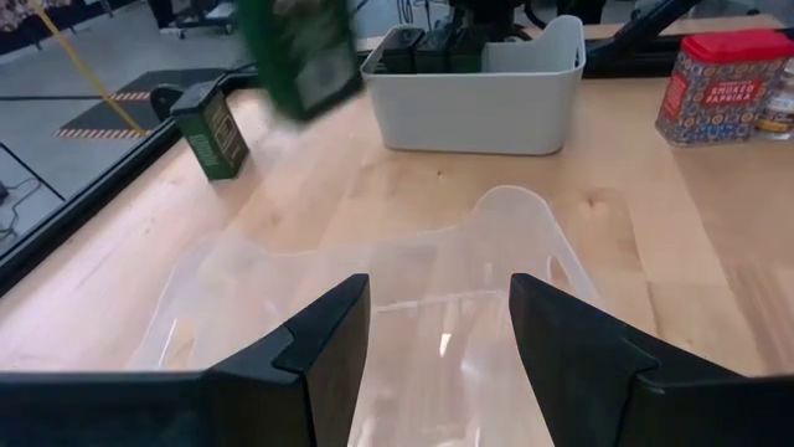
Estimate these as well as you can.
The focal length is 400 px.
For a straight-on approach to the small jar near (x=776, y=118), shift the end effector 30.1 cm right and 2.7 cm up.
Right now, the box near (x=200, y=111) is 34.2 cm from the gripper tips.
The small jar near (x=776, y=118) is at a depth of 33.0 cm.
